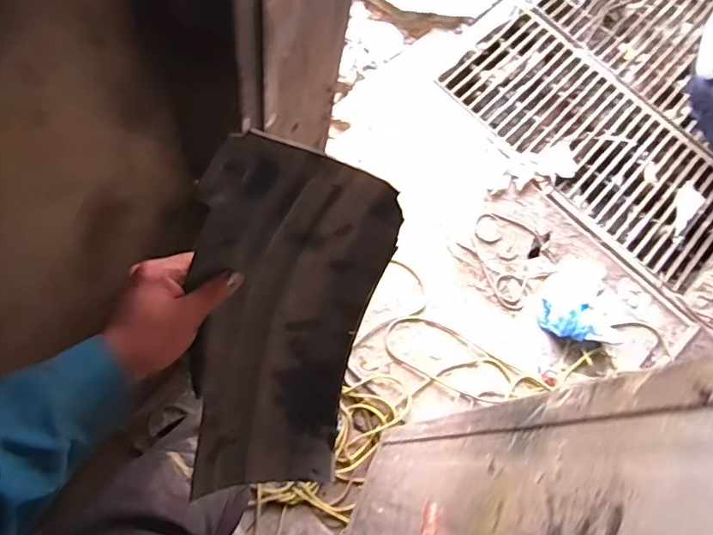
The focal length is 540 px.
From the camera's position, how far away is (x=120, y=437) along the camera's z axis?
4.264ft

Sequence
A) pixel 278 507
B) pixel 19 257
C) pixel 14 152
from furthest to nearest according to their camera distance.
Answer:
pixel 278 507
pixel 19 257
pixel 14 152

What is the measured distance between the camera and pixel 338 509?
142.2 centimetres

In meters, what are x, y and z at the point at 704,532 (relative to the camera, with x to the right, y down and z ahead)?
(0.209, 0.159, 0.327)

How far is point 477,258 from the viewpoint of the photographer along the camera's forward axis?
69.26 inches

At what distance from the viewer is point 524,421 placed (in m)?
0.63

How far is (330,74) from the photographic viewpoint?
1272 mm

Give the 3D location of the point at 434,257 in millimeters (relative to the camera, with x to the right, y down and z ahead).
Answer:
(252, -31, 1743)

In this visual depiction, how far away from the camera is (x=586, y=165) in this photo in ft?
6.36

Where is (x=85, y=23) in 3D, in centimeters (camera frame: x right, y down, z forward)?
(-36.0, -32.3, 71.7)

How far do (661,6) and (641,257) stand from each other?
1.11 metres

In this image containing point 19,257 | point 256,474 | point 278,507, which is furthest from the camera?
point 278,507

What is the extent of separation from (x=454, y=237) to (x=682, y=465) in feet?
4.67

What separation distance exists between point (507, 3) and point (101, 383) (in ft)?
7.08

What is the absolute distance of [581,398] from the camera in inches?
20.89

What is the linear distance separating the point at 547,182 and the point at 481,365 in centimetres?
68.2

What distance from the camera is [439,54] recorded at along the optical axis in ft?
6.58

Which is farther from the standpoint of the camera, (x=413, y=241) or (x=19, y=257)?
(x=413, y=241)

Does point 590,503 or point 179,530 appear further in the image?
point 179,530

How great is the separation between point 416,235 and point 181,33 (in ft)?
3.45

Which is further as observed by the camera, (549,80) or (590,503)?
(549,80)

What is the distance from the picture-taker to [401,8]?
2105mm

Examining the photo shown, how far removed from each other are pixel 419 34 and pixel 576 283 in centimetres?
114.2
